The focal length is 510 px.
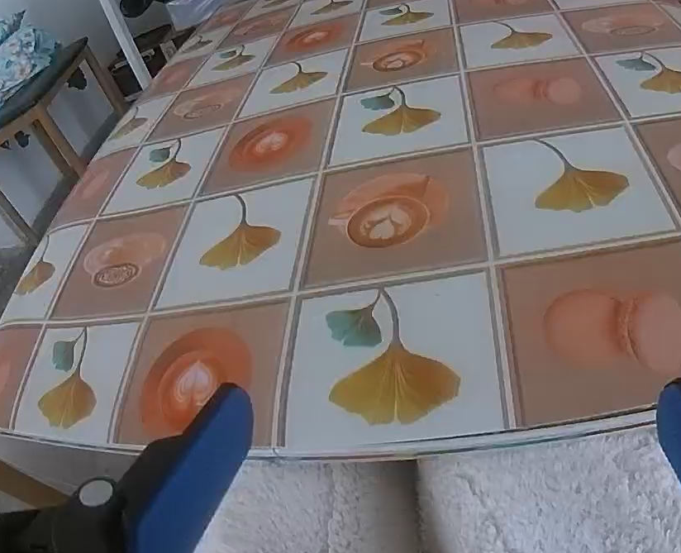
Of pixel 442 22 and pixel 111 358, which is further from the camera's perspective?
pixel 442 22

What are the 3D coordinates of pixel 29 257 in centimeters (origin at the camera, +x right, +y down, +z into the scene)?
(-101.3, -4.2, 141.0)

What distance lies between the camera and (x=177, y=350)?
262 mm

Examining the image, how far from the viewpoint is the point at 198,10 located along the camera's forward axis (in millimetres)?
1272

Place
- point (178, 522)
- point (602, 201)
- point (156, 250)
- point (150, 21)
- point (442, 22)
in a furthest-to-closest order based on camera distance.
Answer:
point (150, 21) → point (442, 22) → point (156, 250) → point (602, 201) → point (178, 522)

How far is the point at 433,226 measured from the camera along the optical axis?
261 millimetres

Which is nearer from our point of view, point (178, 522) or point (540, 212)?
point (178, 522)

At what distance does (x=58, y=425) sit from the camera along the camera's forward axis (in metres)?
0.256

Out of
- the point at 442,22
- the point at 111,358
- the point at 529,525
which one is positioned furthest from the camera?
the point at 442,22

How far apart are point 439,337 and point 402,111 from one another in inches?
7.68

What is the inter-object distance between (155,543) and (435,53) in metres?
0.412

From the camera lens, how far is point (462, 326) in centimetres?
21.5

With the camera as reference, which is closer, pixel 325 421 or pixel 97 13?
pixel 325 421

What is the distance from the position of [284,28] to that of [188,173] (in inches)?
10.92

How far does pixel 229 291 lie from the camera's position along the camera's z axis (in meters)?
0.278

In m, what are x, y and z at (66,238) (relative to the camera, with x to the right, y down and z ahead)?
(-0.230, -0.027, 0.378)

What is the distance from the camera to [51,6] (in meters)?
1.513

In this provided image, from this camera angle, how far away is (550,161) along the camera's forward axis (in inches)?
10.41

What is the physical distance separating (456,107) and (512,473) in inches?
9.57

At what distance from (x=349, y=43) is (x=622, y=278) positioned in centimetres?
36.8

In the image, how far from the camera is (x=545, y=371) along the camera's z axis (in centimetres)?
18.8

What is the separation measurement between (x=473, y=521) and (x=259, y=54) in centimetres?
49.7

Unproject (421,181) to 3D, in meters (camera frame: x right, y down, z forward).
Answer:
(0.046, -0.055, 0.289)
